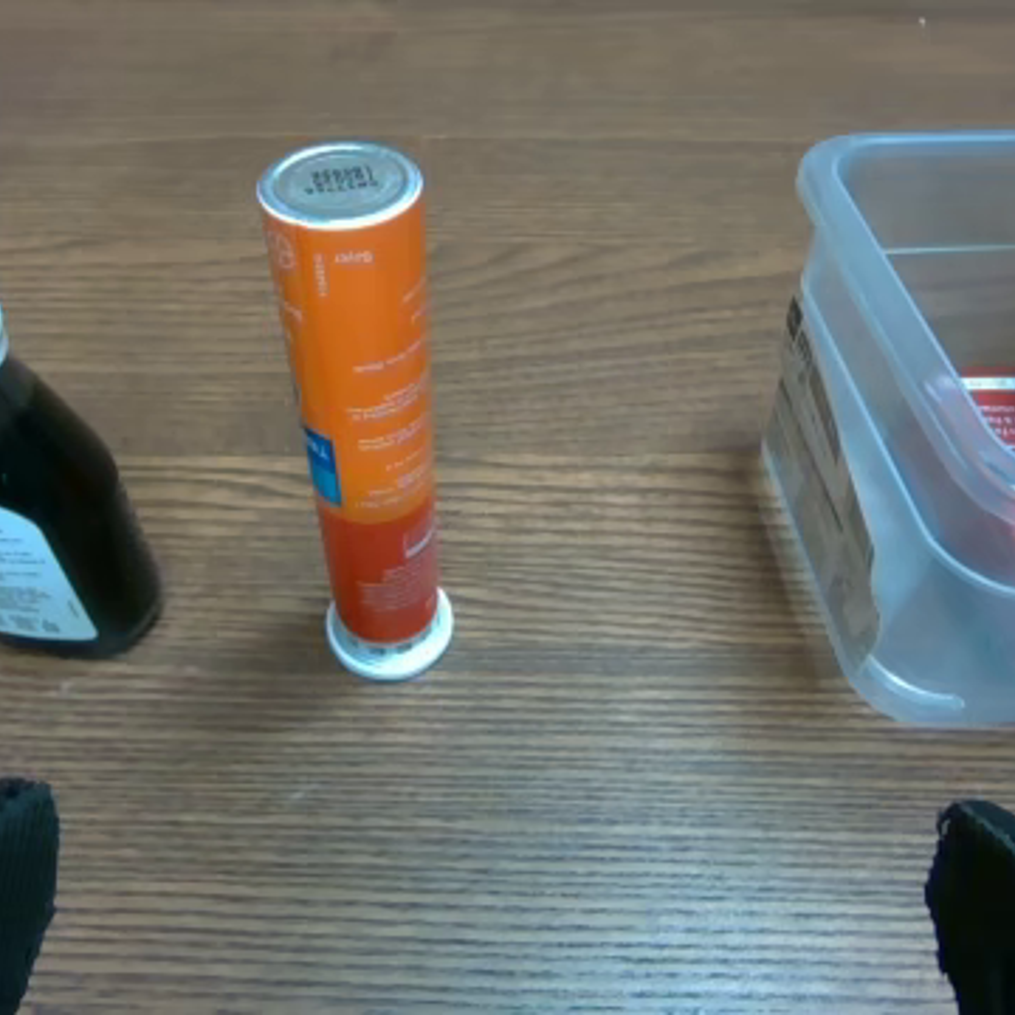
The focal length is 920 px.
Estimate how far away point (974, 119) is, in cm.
45.8
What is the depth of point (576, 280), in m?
0.36
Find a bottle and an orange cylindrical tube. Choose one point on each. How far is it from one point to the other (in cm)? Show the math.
Bottle: at (9, 503), depth ≈ 20.0 cm
Orange cylindrical tube: at (339, 193), depth ≈ 14.9 cm
Offset in the image plane ≈ 9.5 cm
Depth offset = 20.0 − 14.9 = 5.1 cm
Total distance = √(offset in the image plane² + depth offset²) = √(9.5² + 5.1²) = 10.8 cm
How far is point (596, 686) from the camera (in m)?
0.24
